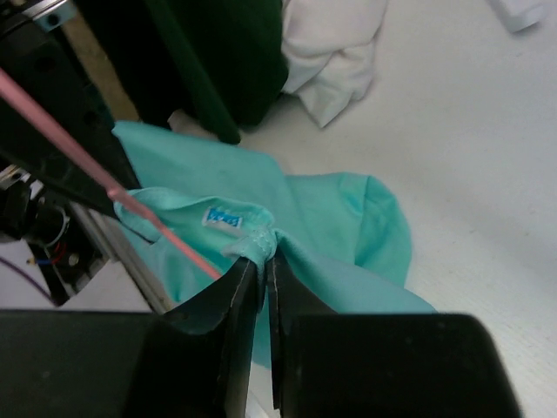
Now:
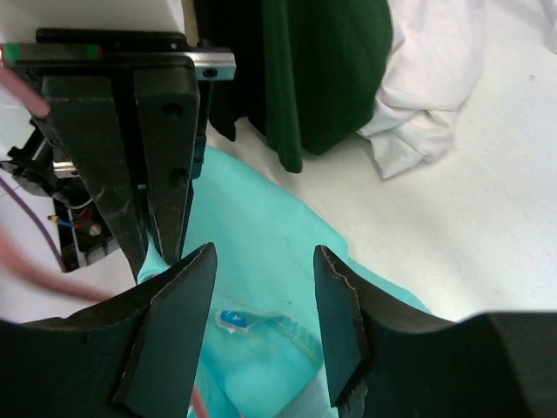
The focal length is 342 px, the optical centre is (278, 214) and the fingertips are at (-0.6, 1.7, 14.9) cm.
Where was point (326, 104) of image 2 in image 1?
[240, 72]
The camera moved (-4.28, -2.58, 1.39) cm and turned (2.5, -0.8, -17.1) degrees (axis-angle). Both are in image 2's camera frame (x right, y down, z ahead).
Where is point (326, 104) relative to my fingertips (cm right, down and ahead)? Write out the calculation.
Same point in image 1: (240, 72)
Lens distortion: small
Corrected for the turn = (240, 72) rotated by (-2.5, 0.8, 17.1) degrees = (286, 85)
Disparity in x = 286 - 326 = -40 px
Pixels from centre = 286 - 278 = 8 px
Depth = (focal length × move right - pixels from centre × move ahead) / disparity = (342 × (-4.28) - 8 × 1.39) / (-40) = (-1463.76 - 11.12) / (-40) = -1474.88 / (-40) = 36.9 cm
Right of the camera = (x - centre x) × depth / focal length = (326 - 278) × 36.9 / 342 = 5.2 cm
Down from the camera = (y - centre y) × depth / focal length = (104 - 214) × 36.9 / 342 = -11.9 cm
From the fingertips = (right, down, depth) - fingertips = (5.2, -11.9, 36.9) - (-0.6, 1.7, 14.9) = (5.8, -13.6, 22.0) cm
Between the fingers? no
